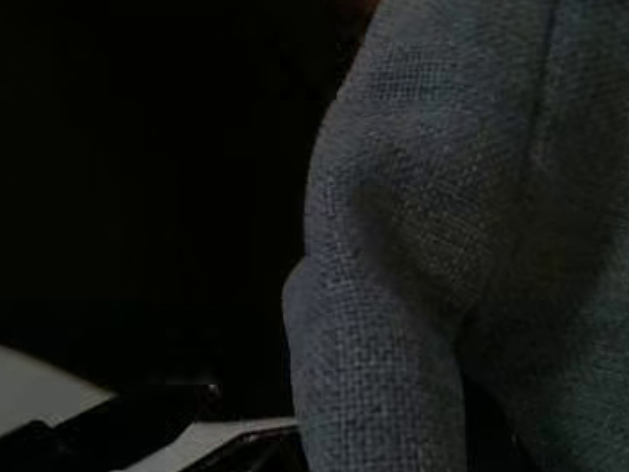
Point (457,328) lies at roughly 93mm from the camera.
Point (574,196) is at a depth of 99mm.
From the viewpoint of this photo, point (480,200) is 93mm away.
The distance from the camera to point (612,9) is 102mm.
Between point (574,196) and point (407,269), the distance is 28mm.
